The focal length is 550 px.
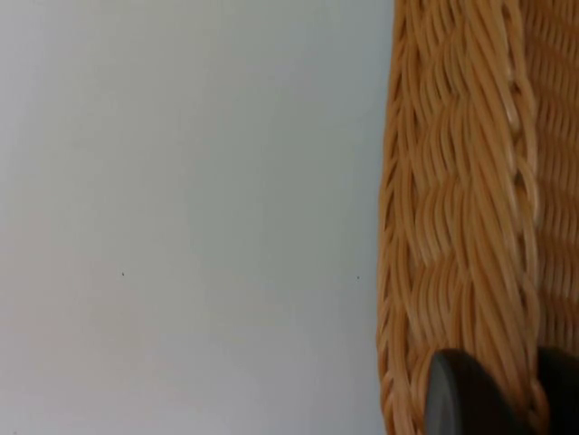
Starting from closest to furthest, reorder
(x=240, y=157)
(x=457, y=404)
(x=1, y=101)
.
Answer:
1. (x=457, y=404)
2. (x=1, y=101)
3. (x=240, y=157)

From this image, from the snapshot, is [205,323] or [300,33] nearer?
[205,323]

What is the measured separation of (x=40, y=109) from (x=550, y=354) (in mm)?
215

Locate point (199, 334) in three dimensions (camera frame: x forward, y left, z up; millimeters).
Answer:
(256, 43, -49)

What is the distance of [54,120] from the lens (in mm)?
239

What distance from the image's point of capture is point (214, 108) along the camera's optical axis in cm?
28.2

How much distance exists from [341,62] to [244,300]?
0.521 ft

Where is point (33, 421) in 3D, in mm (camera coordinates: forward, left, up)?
(215, 100, -74)

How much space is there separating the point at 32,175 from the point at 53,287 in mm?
47

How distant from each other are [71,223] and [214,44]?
4.71 inches

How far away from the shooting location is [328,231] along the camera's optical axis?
0.305 m

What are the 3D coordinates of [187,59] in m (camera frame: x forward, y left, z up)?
(0.279, 0.053, 0.084)

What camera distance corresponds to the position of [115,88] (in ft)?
0.839

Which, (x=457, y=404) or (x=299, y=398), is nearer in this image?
(x=457, y=404)

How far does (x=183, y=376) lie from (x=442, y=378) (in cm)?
16.6

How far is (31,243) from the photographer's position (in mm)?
225

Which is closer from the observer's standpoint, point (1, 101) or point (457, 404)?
point (457, 404)

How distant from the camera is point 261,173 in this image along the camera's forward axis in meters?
0.290

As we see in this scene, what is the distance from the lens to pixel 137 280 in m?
0.245

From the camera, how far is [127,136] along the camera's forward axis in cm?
25.5

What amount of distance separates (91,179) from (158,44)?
7.7cm

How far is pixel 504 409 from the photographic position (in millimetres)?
90

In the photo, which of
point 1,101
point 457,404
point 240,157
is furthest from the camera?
point 240,157
